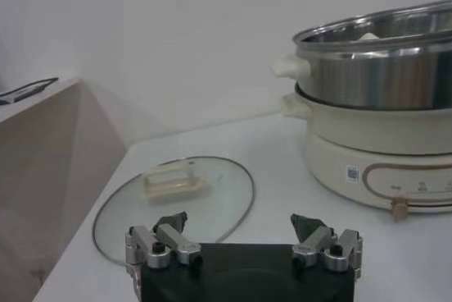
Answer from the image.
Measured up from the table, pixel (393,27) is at 19.3cm.
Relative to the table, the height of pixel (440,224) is 0.0cm.
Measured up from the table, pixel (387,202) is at 2.7cm.
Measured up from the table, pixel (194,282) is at 19.0cm.
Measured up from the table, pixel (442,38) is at 22.0cm.
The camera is 28.2cm above the table.
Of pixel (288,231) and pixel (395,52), pixel (288,231) is lower.
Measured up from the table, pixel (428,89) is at 17.5cm.
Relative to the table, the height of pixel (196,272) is 18.8cm.
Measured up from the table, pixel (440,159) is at 9.1cm.
